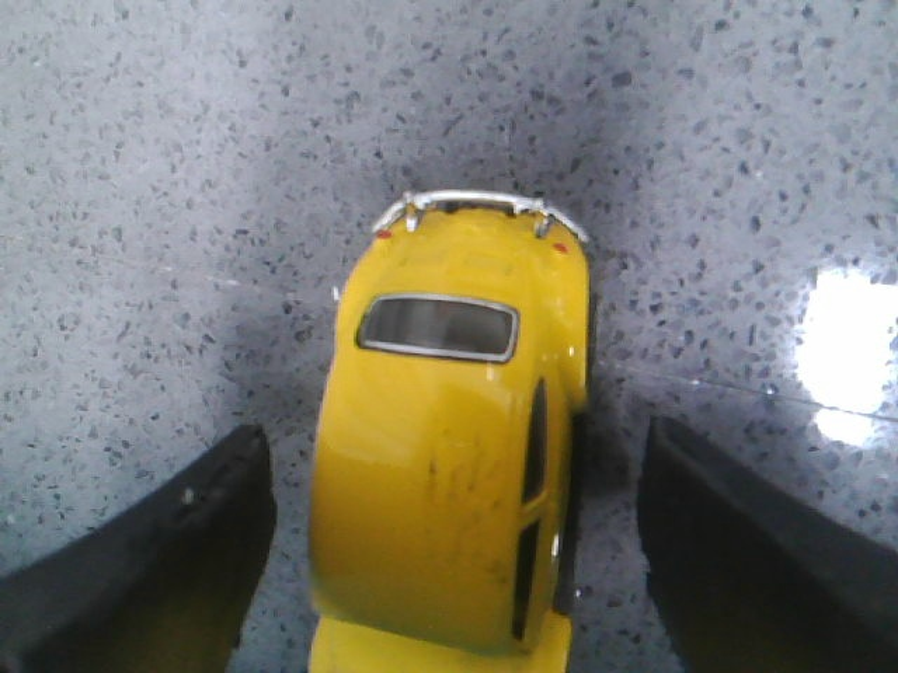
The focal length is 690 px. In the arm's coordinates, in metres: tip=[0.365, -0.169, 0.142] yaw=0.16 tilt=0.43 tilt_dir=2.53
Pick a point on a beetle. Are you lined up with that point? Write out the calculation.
Beetle: at (442, 464)
Where the gripper would land: (447, 505)
Error right in the picture ≈ 0.003 m
Error up in the picture ≈ 0.011 m
Picture right, in the arm's axes = (cos(yaw), sin(yaw)) = (cos(0.16), sin(0.16)) = (0.987, 0.159)
Picture up, in the arm's axes = (-sin(yaw), cos(yaw)) = (-0.159, 0.987)
Move = error right · picture right + error up · picture up = 0.003 · (0.987, 0.159) + 0.011 · (-0.159, 0.987) = (0.001, 0.011) m
Target = tip + move = (0.365, -0.169) + (0.001, 0.011) = (0.366, -0.158) m
Length of the move = √(0.001² + 0.011²) = 0.011 m
Lined up (within 0.02 m)? 0.011 < 0.02, so yes
